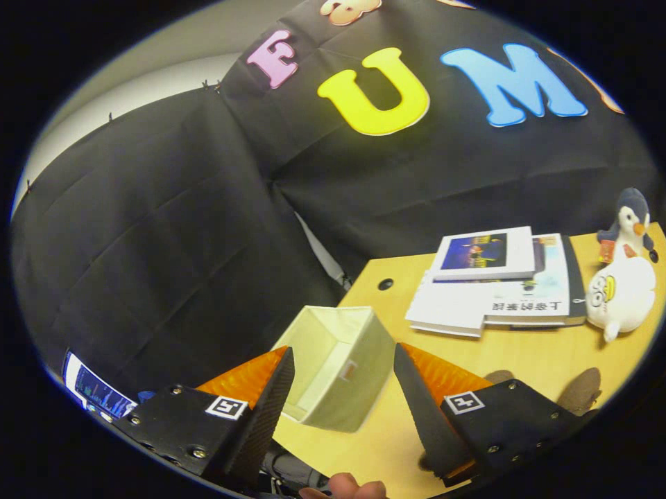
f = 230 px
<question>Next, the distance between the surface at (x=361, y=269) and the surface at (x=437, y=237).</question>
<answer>The distance of the surface at (x=361, y=269) from the surface at (x=437, y=237) is about 46.8 cm.</answer>
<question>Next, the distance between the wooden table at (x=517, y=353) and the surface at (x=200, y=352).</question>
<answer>The distance of the wooden table at (x=517, y=353) from the surface at (x=200, y=352) is about 106.5 cm.</answer>
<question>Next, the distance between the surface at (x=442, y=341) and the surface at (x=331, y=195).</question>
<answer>The distance of the surface at (x=442, y=341) from the surface at (x=331, y=195) is about 70.2 cm.</answer>
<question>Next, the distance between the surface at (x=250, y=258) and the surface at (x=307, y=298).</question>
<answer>The distance of the surface at (x=250, y=258) from the surface at (x=307, y=298) is about 37.7 cm.</answer>
